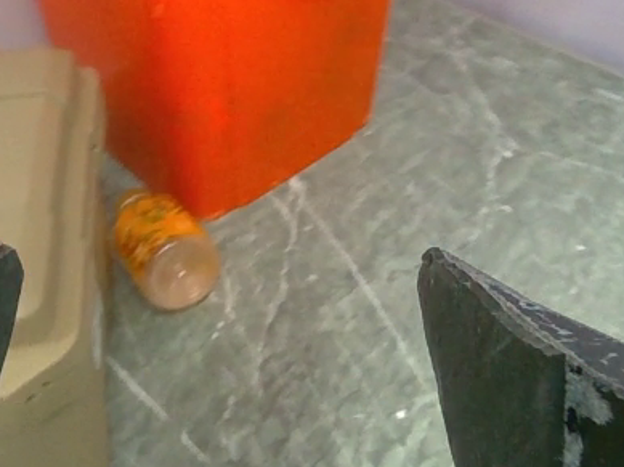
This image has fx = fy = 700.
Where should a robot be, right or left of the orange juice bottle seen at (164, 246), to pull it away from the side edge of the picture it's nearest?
right

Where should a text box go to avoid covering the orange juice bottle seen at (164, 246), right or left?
right

